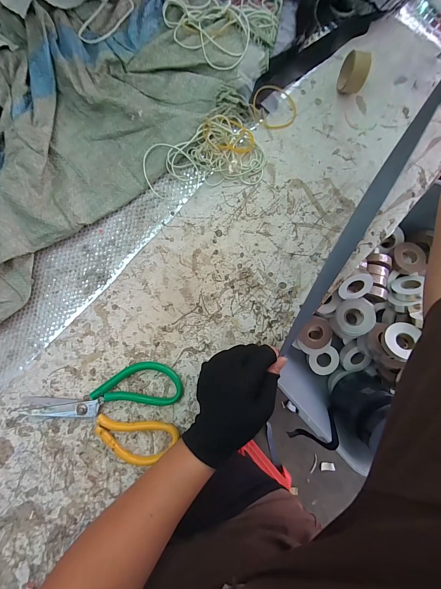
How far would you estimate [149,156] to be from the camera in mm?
345

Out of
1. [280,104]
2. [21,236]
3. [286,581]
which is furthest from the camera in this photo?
[280,104]

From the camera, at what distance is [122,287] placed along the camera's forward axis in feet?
1.141

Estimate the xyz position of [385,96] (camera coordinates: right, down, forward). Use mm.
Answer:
(229, -276, 373)

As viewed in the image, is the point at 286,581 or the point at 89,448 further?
the point at 89,448

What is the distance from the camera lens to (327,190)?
362 mm

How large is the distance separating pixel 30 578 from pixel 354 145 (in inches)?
26.87

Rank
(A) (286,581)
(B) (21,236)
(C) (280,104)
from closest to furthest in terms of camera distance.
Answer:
(A) (286,581) < (B) (21,236) < (C) (280,104)

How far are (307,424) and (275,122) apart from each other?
586 millimetres

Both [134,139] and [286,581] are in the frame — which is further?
[134,139]

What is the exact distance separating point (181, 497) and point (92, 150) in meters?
0.425

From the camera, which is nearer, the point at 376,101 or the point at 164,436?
the point at 164,436

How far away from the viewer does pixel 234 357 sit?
1.008ft

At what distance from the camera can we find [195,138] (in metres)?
0.346

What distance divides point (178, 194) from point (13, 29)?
0.282m

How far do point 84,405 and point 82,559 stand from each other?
142 mm

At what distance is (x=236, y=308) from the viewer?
0.348 metres

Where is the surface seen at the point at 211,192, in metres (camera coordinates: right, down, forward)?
(-0.011, -0.136, 0.358)

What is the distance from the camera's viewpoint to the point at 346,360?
0.736 m

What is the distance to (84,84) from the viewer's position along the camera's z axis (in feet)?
1.090

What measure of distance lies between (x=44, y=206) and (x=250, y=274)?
0.268 metres

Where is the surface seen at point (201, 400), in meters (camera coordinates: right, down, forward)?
(-0.022, 0.126, 0.319)

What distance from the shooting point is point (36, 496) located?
32.7 centimetres
